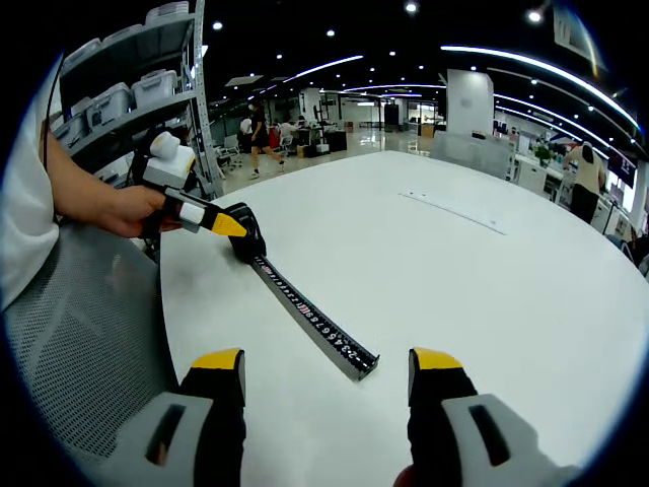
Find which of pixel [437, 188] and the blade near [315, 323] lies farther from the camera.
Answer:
pixel [437, 188]
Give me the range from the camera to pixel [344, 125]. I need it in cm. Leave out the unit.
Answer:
523.9
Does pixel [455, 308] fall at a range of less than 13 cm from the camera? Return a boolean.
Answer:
False
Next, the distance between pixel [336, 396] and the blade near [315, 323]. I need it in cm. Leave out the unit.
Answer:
8.2
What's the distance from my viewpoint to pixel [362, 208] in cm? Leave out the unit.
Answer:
46.7
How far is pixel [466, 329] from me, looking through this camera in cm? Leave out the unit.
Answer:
20.0
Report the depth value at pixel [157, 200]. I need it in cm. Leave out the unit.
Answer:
21.1
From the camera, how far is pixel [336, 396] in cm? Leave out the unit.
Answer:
16.2
